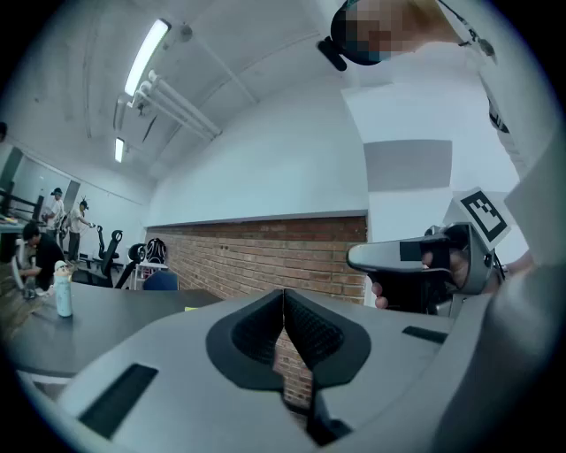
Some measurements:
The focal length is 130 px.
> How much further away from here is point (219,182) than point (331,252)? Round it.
approx. 20 in
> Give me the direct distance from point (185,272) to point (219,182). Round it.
approx. 48 in
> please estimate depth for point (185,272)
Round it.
approx. 57 in
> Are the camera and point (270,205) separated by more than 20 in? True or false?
true
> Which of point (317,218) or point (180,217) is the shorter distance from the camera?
point (317,218)
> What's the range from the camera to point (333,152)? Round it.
approx. 31 in
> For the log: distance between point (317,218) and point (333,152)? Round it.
approx. 18 in
